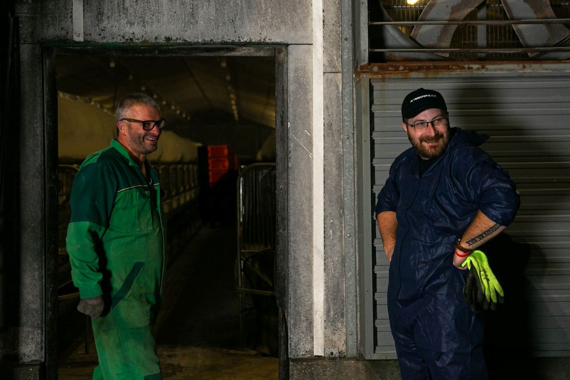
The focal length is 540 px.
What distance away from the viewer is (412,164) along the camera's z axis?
3059 millimetres

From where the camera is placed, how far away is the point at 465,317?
2783 mm

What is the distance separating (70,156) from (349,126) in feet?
20.0

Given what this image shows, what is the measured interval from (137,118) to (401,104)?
6.16 feet

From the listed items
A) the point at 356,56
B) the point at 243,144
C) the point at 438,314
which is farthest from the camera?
the point at 243,144

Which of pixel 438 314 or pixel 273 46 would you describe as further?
pixel 273 46

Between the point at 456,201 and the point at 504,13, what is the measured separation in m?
2.34

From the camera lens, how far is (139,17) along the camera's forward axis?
4016 millimetres

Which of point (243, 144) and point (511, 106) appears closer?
point (511, 106)

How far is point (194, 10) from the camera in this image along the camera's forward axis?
4.04 metres

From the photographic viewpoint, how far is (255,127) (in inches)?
1049

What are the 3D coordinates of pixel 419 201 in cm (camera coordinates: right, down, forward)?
(73, 6, 292)

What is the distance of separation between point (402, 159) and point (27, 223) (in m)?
2.79

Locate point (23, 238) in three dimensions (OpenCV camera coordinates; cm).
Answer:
(-196, 36, 403)

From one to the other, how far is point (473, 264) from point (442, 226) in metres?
0.25

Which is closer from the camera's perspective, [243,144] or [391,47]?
[391,47]

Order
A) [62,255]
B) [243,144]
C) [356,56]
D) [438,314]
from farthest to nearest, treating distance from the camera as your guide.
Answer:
1. [243,144]
2. [62,255]
3. [356,56]
4. [438,314]

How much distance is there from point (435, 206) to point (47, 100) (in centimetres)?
298

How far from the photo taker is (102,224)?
301cm

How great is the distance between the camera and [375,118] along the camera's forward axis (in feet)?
12.9

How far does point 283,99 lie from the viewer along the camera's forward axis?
4156 millimetres

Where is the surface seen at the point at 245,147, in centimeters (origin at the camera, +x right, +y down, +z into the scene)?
(-201, -218, 2723)

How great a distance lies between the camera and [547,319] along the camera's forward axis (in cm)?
396
